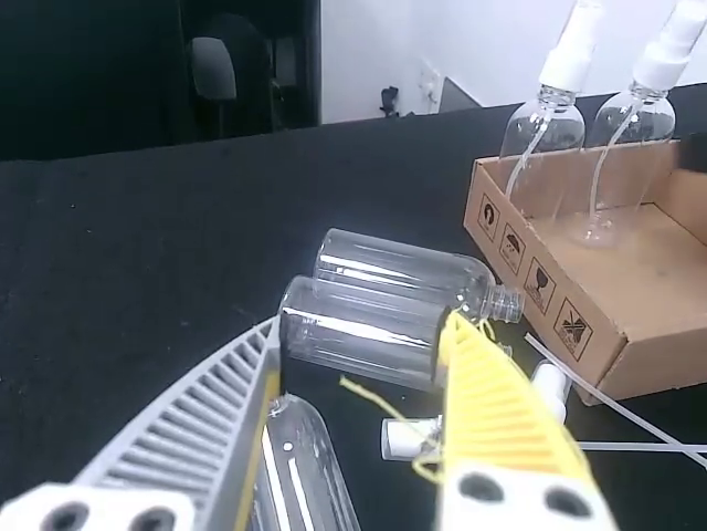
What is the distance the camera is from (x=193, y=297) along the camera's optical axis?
33.0 cm

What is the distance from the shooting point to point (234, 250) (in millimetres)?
370

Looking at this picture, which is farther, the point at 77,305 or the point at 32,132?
the point at 32,132

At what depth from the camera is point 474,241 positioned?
37.5cm

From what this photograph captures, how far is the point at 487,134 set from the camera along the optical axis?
523 mm

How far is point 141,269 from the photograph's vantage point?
1.154ft

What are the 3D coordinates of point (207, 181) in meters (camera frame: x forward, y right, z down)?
(0.448, -0.119, -0.069)

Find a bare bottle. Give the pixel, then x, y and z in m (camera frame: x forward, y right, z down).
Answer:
[304,465], at (0.228, -0.016, 0.094)

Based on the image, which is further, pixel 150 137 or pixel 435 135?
pixel 150 137

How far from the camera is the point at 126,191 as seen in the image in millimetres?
435

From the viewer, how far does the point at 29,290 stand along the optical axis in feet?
1.099

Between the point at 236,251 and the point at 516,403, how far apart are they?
0.297 metres

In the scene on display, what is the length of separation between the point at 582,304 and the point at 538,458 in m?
0.205

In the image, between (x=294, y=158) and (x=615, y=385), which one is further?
(x=294, y=158)

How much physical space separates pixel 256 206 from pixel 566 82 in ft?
0.798

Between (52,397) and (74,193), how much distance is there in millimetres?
224

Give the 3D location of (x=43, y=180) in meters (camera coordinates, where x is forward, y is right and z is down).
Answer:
(0.450, -0.266, -0.070)

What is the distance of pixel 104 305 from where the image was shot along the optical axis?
32.3 cm
